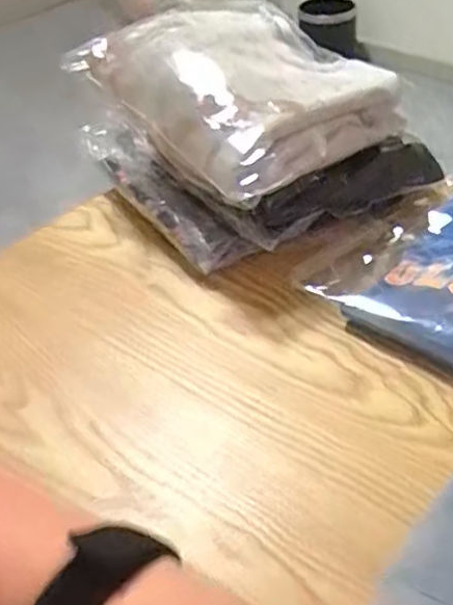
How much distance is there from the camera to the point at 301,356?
54.1 centimetres

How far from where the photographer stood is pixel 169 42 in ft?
2.110

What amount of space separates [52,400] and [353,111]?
14.33 inches

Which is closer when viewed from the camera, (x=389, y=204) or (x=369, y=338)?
(x=369, y=338)

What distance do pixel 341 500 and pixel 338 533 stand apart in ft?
0.078

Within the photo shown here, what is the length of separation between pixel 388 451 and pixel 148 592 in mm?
270

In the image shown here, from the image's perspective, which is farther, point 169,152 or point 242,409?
point 169,152

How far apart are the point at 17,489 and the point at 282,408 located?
10.23 inches

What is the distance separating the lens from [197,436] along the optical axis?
0.490 meters

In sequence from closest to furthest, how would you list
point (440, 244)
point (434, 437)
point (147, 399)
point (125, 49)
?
point (434, 437) < point (147, 399) < point (440, 244) < point (125, 49)

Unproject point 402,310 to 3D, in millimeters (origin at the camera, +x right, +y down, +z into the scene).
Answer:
(145, 6, 530)

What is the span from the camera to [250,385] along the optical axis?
522 mm

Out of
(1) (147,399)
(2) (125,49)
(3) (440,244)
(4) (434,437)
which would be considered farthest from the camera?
(2) (125,49)

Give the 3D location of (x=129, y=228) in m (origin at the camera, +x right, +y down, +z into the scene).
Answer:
(-0.096, -0.074, 0.699)

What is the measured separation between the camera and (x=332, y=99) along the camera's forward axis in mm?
597

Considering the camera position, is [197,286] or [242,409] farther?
[197,286]

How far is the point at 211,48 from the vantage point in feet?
2.107

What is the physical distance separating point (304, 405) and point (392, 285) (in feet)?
0.469

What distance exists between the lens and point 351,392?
49.9 cm

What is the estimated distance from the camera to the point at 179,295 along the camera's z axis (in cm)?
60.5

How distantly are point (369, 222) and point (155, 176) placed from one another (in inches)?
8.72

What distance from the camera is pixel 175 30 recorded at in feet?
2.144

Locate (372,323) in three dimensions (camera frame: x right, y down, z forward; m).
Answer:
(0.120, 0.017, 0.532)
